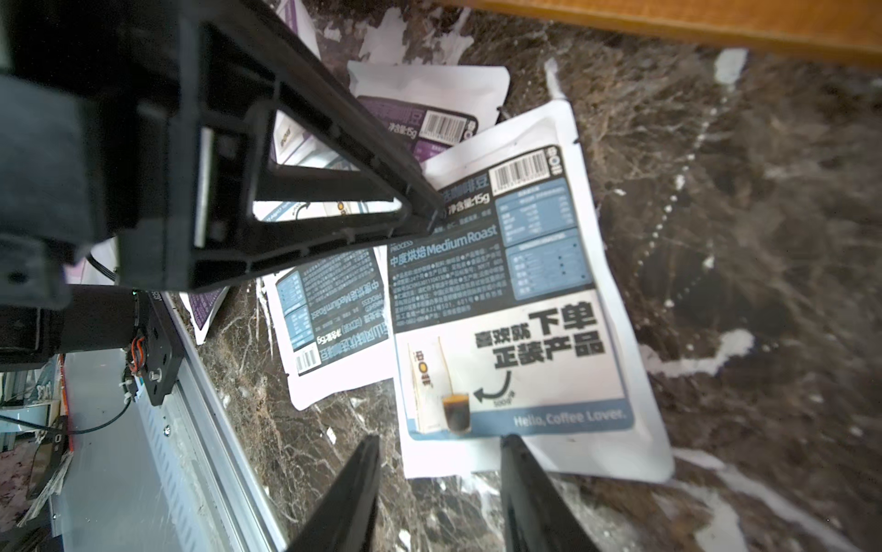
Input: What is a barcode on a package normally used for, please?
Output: Scanning to identify the product.
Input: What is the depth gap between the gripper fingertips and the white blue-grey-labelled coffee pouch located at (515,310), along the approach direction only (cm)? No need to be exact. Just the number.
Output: 4
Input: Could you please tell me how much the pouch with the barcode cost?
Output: Can't tell from the photo.
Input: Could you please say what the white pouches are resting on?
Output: The white pouches are lying on a dark brown marbled surface.
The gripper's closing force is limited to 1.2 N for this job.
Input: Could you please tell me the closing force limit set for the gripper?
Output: The gripper's closing force limit is 1.2 N.
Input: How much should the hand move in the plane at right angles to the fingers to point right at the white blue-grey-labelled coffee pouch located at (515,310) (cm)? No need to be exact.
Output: right by 3, then up by 2
